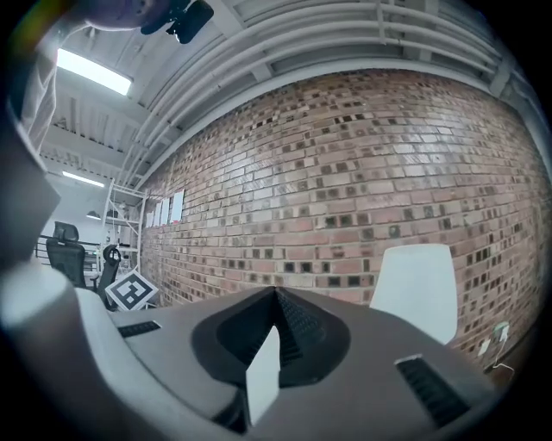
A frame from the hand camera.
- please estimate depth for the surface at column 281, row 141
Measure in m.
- 0.66 m.
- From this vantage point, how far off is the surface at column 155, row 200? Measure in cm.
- 131 cm.
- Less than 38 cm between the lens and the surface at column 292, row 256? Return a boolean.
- False
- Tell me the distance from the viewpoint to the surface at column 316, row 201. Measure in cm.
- 53 cm.
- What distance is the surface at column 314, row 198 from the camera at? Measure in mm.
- 539 mm.
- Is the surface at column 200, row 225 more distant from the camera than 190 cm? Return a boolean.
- False
